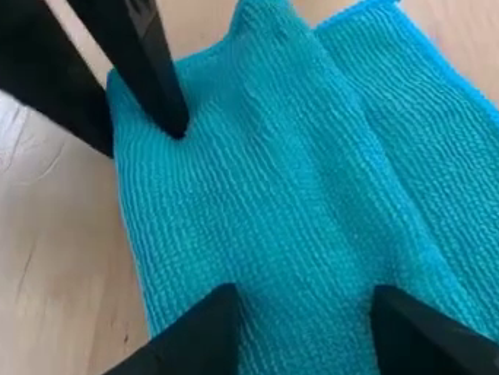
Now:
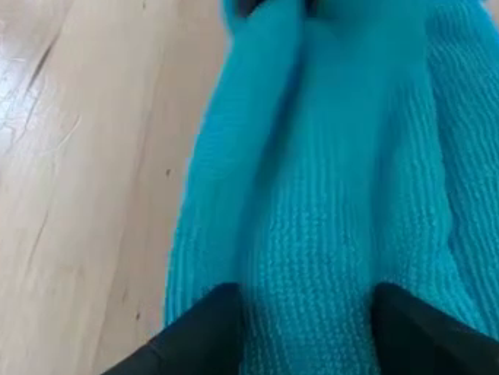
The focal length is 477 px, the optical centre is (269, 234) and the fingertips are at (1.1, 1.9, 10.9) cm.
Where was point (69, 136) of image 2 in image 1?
[54, 164]
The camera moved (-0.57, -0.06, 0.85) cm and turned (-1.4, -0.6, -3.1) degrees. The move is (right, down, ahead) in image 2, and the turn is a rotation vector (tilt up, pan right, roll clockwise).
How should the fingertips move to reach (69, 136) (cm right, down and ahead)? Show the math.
Same point in image 1: (54, 164)
Lens distortion: small
With the camera's turn undone = (54, 164) rotated by (1.4, 0.6, 3.1) degrees = (64, 141)
Parallax in x = 64 - 69 = -5 px, too small to triangulate
Depth: about 14.7 cm
Right of the camera = (x - centre x) * depth / focal length = (69 - 269) * 14.7 / 477 = -6.2 cm
Down from the camera = (y - centre y) * depth / focal length = (136 - 234) * 14.7 / 477 = -3.0 cm
From the fingertips = (right, down, depth) - fingertips = (-6.2, -3.0, 14.7) - (1.1, 1.9, 10.9) = (-7.3, -4.9, 3.8) cm
Between the fingers? no
